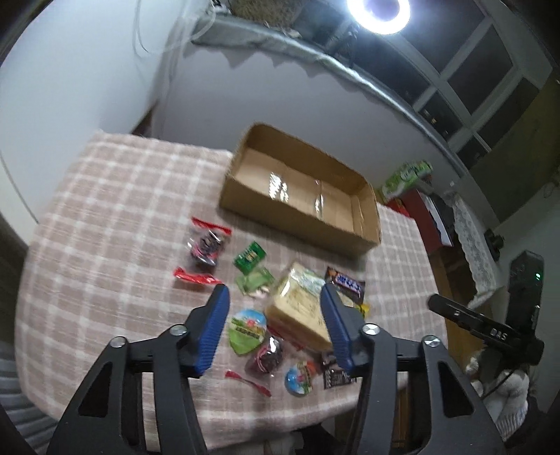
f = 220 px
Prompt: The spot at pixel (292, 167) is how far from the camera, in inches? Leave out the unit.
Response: 15.9

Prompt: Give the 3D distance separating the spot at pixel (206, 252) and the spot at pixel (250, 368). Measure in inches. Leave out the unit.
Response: 5.3

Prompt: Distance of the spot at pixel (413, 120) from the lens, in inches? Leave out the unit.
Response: 26.4

